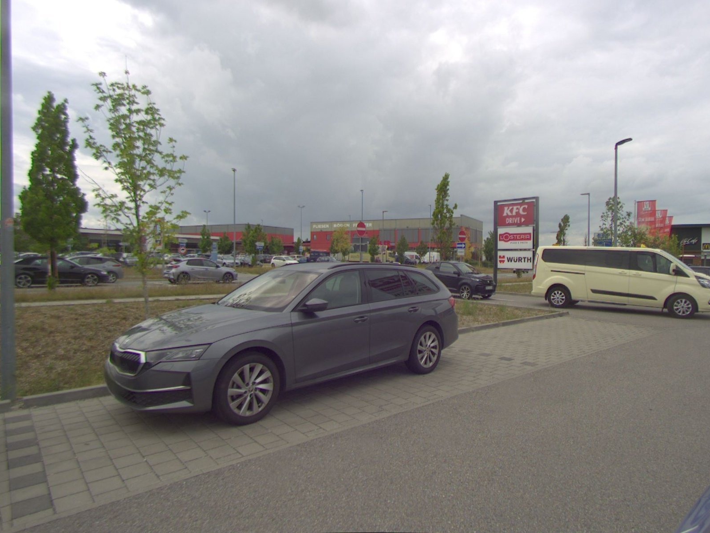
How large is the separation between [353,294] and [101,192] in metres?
7.40

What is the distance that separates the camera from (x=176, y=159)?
403 inches

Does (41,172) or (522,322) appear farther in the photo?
(41,172)

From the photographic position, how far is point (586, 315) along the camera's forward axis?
1184 cm

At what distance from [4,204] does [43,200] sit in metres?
12.2

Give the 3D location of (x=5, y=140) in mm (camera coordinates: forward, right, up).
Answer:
(4906, -3741, 1308)

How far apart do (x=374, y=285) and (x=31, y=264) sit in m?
21.4

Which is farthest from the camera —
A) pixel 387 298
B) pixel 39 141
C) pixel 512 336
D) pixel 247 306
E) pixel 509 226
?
pixel 509 226

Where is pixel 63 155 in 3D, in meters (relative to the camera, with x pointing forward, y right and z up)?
(15.44, -9.88, 3.64)

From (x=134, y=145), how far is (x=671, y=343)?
11.0m

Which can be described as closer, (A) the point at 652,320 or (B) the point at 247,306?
(B) the point at 247,306

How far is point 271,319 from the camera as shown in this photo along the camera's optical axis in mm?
4329

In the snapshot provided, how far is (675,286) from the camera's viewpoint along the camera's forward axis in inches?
474

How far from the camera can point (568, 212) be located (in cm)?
4385

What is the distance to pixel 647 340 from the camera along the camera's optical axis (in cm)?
829

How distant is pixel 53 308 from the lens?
11.7m

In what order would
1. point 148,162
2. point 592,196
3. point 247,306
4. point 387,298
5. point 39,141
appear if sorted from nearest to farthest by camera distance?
point 247,306
point 387,298
point 148,162
point 39,141
point 592,196

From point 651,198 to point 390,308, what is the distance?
35.2 metres

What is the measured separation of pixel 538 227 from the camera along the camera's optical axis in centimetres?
2070

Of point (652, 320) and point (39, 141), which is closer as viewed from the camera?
point (652, 320)

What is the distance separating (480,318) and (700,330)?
4748mm

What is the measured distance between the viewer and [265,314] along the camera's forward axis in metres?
4.34

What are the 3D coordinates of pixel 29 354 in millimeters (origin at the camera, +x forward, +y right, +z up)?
(10202, -7237, -1894)
